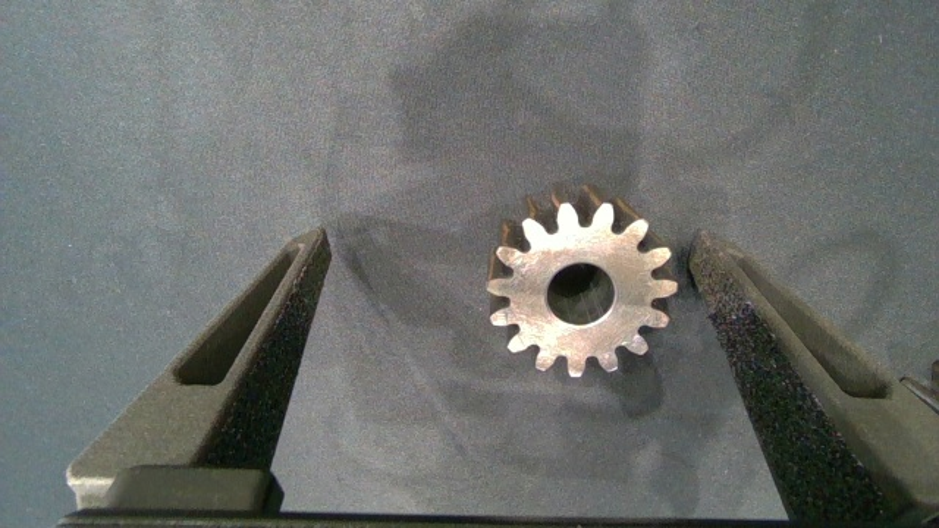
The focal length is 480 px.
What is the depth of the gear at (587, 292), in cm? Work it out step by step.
Real span ≈ 3.9 cm
Opposite edges: (503, 230), (638, 329)
Span in pixels = sqrt((638 - 503)^2 + (329 - 230)^2) = 167 px
Depth = focal length * real span / span in pixels = 480 * 3.9 / 167 = 11.2 cm
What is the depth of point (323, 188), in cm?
13.0
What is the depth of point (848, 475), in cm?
6.9
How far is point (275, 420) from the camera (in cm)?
9.1
